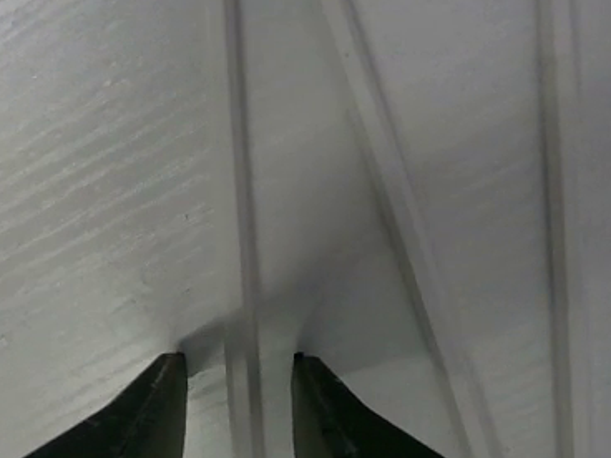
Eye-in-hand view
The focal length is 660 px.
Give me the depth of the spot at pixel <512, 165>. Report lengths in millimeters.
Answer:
roughly 133 mm
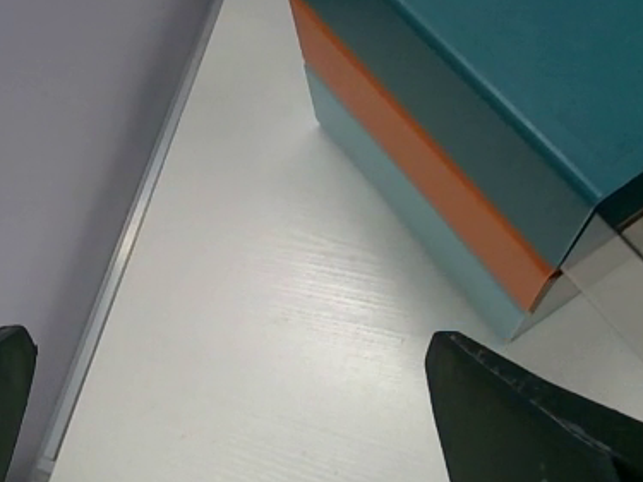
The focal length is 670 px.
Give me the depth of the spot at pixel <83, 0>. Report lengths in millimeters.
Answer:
roughly 476 mm
